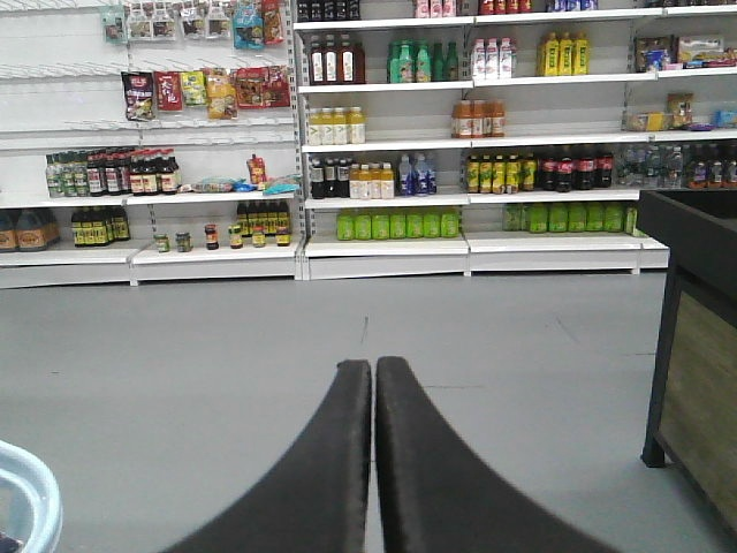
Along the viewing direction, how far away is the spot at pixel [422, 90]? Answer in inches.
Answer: Around 126.6 inches
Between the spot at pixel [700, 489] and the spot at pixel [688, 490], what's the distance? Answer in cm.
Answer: Around 19.1 centimeters
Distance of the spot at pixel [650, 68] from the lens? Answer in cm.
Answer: Around 300.3 centimeters
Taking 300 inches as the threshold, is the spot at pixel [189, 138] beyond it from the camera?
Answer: No
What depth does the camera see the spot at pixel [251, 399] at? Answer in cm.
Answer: Around 199.6 centimeters
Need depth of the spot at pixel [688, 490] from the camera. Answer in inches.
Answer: Around 58.4 inches
